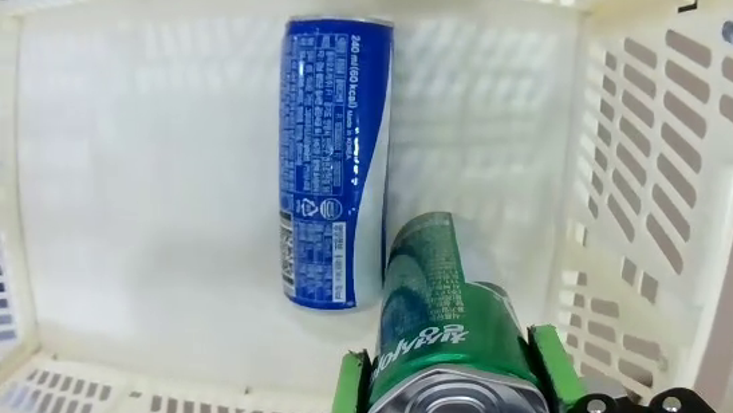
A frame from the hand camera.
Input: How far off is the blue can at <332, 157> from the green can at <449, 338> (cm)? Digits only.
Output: 10.9
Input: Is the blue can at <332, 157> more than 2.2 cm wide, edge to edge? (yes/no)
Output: yes
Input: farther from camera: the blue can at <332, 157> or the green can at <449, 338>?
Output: blue can
